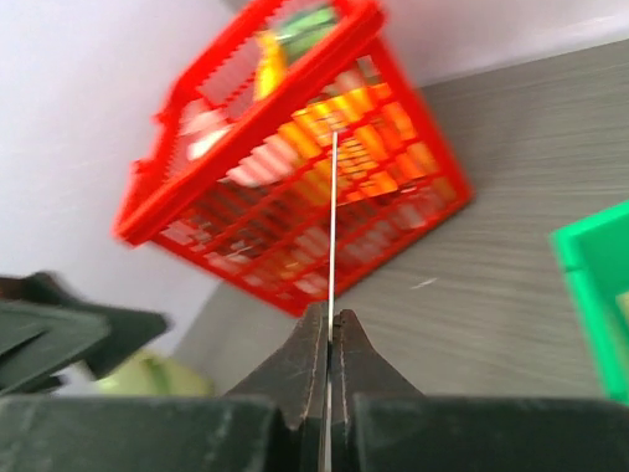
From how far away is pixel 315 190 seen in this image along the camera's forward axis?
465mm

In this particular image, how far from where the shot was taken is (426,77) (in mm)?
772

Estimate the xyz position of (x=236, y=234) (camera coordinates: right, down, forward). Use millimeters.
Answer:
(-76, -1, 483)

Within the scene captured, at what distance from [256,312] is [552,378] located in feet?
1.394

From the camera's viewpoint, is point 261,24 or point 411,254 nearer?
point 411,254

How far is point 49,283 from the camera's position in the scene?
1.306 ft

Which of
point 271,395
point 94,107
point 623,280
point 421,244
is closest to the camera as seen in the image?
point 271,395

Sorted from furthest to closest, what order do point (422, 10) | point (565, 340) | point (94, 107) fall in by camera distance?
point (94, 107) > point (422, 10) > point (565, 340)

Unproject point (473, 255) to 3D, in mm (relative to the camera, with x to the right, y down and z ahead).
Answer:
(156, 19, 469)

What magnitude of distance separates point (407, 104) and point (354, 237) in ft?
0.493

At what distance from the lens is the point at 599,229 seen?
30.4 centimetres

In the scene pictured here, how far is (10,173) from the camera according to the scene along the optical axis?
0.694 metres

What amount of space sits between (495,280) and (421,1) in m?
0.436

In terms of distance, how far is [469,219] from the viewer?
1.651 ft

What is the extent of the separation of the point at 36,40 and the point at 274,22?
0.335 metres

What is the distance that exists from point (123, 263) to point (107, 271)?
2.6cm

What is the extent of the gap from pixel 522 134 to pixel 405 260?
188 millimetres

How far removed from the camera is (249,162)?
0.430m

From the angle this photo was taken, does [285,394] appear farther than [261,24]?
No

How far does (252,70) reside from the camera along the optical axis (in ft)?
2.620

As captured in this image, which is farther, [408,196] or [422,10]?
[422,10]

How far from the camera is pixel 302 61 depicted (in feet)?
1.248

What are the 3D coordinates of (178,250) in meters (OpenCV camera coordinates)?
(-0.134, 0.015, 0.485)
